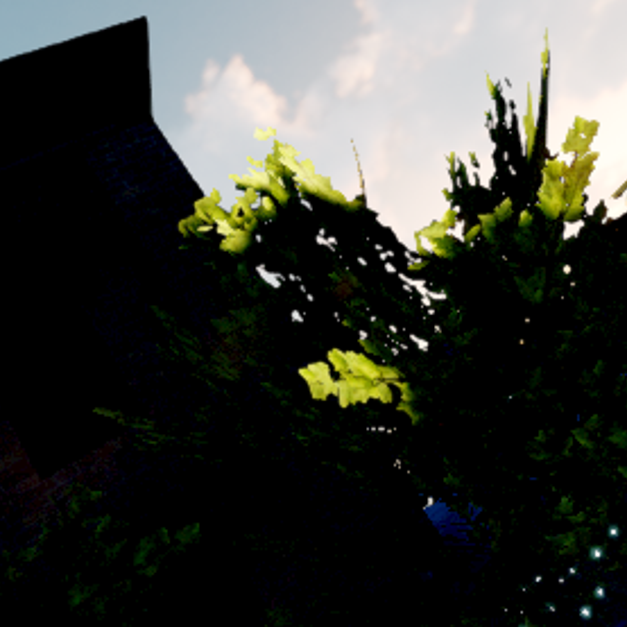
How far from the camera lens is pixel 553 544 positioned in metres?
3.37

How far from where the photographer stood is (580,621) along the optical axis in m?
4.61

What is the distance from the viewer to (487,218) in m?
2.65

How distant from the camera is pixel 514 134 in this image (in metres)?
5.13

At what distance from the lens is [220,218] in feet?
12.5

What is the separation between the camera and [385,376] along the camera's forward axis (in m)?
2.69

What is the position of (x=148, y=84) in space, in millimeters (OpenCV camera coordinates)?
(-1972, -2836, 9011)

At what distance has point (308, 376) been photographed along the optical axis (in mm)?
2402

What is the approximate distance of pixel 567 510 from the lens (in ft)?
10.6

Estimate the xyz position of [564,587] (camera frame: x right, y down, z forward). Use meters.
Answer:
(1.77, 1.89, 5.02)

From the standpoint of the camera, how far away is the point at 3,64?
753 cm

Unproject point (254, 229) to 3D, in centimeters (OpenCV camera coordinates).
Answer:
(-29, -46, 391)
